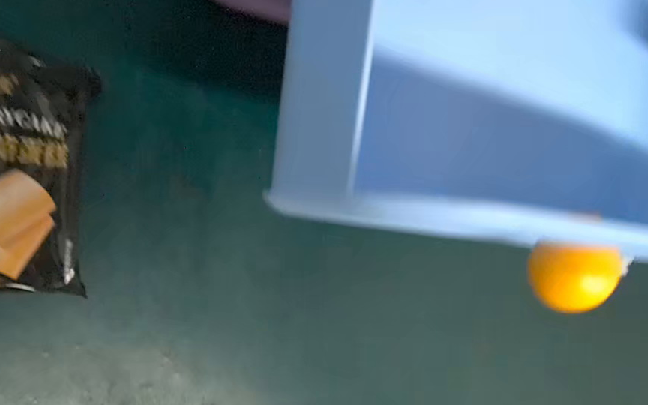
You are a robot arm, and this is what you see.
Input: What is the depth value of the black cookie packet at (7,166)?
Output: About 15 centimeters from the camera.
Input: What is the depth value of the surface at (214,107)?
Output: About 21 centimeters from the camera.
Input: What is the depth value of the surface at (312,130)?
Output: About 12 centimeters from the camera.
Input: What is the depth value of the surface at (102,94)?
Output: About 18 centimeters from the camera.
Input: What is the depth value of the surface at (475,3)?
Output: About 18 centimeters from the camera.
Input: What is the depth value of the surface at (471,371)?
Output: About 31 centimeters from the camera.
